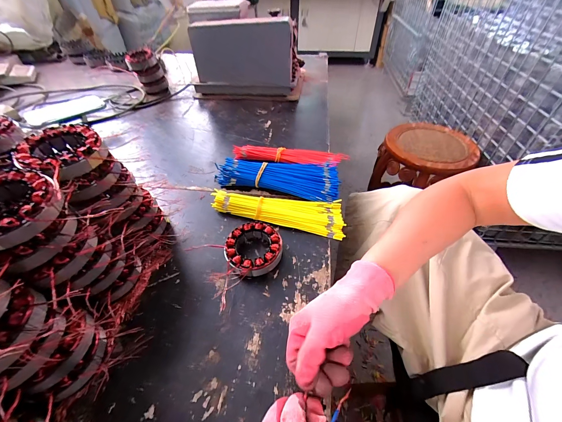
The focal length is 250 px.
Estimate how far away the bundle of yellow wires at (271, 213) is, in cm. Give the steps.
Edge pixels: (211, 205), (342, 217)
Physical span ≈ 24.1 cm
Apparent span = √((342 - 211)² + (217 - 205)²) = 132 px
Depth = focal length · physical span / apparent span = 250 · 24.1 / 132 = 45.6 cm
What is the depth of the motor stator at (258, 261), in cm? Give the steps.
Edge pixels: (223, 248), (282, 248)
Physical span ≈ 9.3 cm
Apparent span = 282 - 223 = 59 px
Depth = focal length · physical span / apparent span = 250 · 9.3 / 59 = 39.4 cm
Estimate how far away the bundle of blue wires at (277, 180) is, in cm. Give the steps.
Edge pixels: (215, 175), (339, 184)
Physical span ≈ 25.5 cm
Apparent span = √((339 - 215)² + (184 - 175)²) = 124 px
Depth = focal length · physical span / apparent span = 250 · 25.5 / 124 = 51.4 cm
